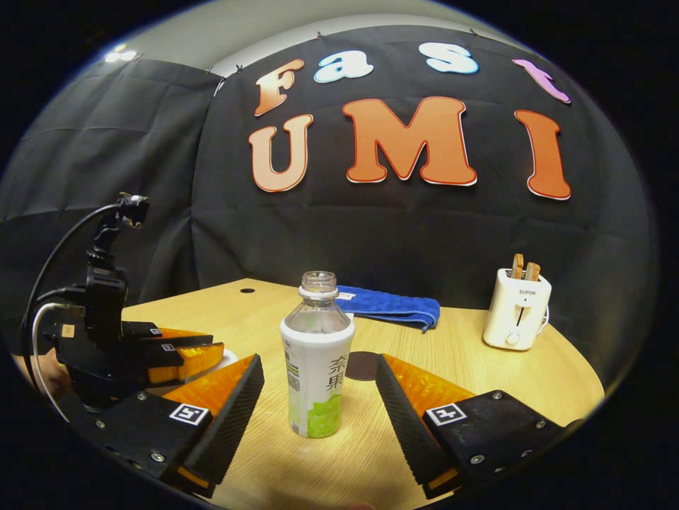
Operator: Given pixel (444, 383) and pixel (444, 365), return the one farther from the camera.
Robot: pixel (444, 365)
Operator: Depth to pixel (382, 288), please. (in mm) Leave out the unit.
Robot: 640
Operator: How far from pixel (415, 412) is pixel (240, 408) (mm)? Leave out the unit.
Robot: 84
